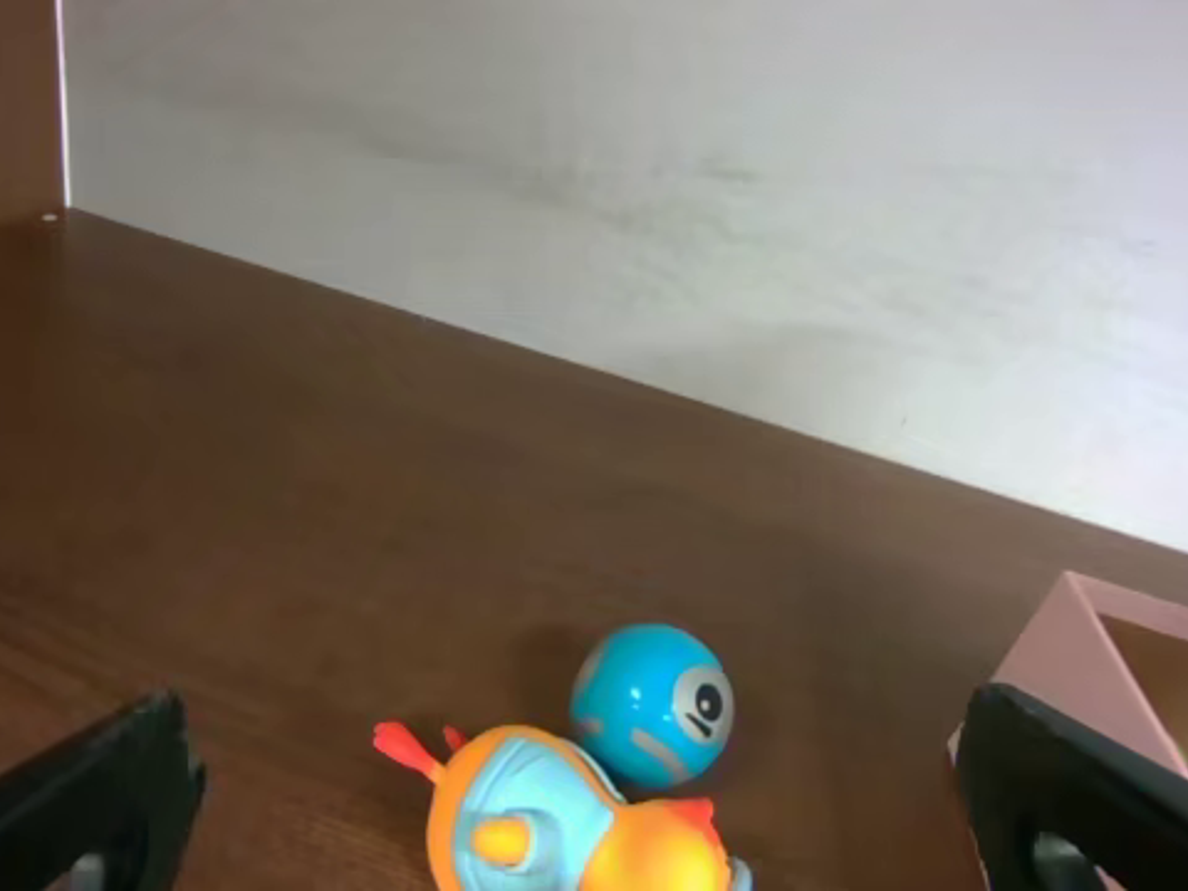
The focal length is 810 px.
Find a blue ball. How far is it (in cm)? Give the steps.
Location: (652, 691)
Endpoints: (590, 655), (715, 756)
Size in the image = √((715 − 590)² + (756 − 655)²) = 161 px
Physical size ≈ 5.4 cm
Distance from the camera = focal length × physical size / size in the image = 810 × 5.4 / 161 = 27.2 cm
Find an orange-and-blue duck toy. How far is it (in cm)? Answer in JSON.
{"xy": [538, 830], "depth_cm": 22.0}
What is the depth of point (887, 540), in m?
0.505
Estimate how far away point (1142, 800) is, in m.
0.066
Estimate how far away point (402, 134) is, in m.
0.597
